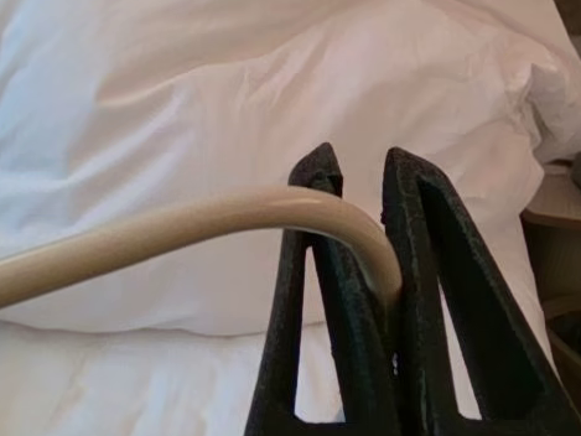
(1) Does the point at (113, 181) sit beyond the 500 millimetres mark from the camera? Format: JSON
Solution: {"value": true}
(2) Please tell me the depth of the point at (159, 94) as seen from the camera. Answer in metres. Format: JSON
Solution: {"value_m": 0.739}
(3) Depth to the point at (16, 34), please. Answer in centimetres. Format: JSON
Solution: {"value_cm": 75.4}
